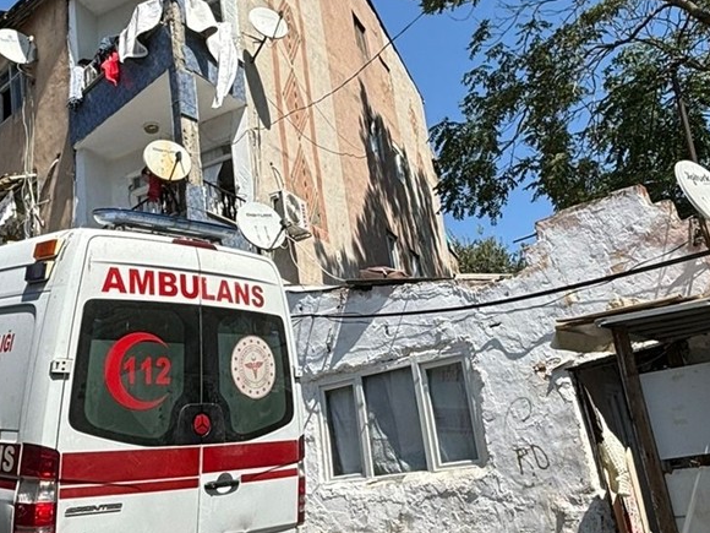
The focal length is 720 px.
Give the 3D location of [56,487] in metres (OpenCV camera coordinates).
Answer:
(-1.73, 1.27, 4.15)

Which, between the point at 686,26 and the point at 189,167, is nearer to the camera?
the point at 189,167

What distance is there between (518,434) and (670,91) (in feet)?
21.8

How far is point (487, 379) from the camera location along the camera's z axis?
7744 millimetres

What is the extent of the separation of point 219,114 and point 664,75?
291 inches

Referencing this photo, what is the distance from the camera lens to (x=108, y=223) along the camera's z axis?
5.04m

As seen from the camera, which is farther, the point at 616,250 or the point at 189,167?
the point at 189,167

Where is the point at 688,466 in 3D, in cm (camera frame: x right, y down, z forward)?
(231, 138, 508)

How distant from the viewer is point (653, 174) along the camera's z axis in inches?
442

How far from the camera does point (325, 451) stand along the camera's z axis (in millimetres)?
9024

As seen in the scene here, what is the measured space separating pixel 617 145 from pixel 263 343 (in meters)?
8.01

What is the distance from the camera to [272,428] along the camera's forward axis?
209 inches

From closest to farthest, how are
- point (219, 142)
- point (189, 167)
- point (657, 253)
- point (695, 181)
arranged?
point (695, 181)
point (657, 253)
point (189, 167)
point (219, 142)

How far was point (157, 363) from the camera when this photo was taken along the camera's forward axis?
4.78 m

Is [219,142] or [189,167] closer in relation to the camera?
[189,167]

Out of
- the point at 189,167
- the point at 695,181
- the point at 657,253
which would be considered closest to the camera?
the point at 695,181

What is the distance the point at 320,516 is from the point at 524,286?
12.5 ft

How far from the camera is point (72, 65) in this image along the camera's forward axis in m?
13.8

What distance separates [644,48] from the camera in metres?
12.6

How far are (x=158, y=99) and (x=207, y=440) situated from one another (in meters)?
8.52

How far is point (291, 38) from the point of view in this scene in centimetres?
1436

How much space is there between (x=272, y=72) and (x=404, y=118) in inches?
338

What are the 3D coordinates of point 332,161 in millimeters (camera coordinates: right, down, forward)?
(-481, -2179, 14708)
